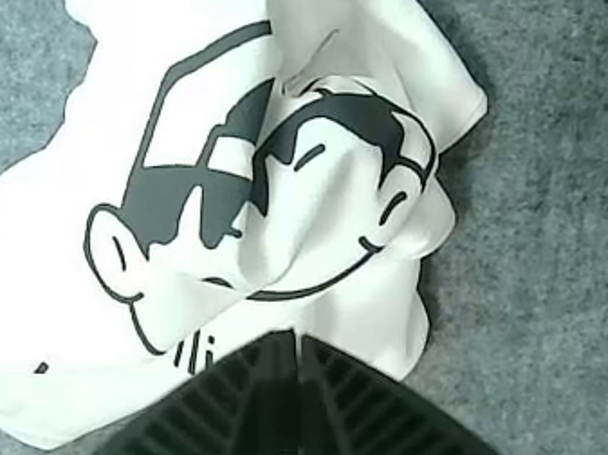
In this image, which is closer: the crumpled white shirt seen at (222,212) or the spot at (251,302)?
the crumpled white shirt seen at (222,212)

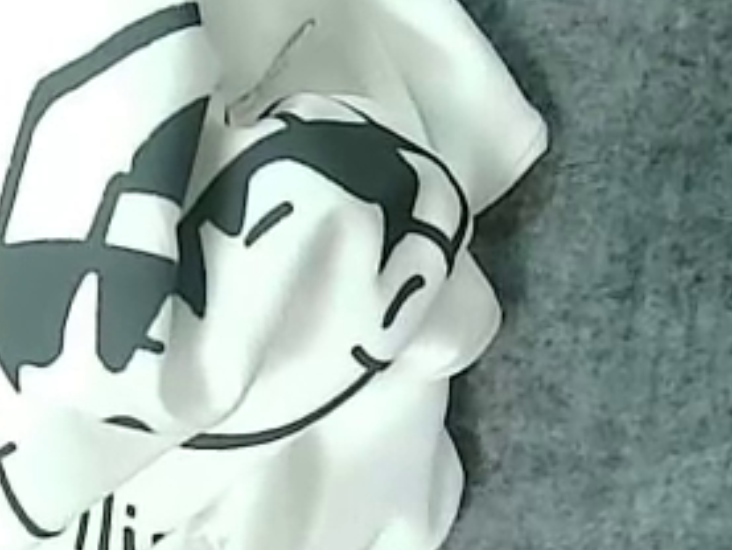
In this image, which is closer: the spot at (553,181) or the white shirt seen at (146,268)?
the white shirt seen at (146,268)

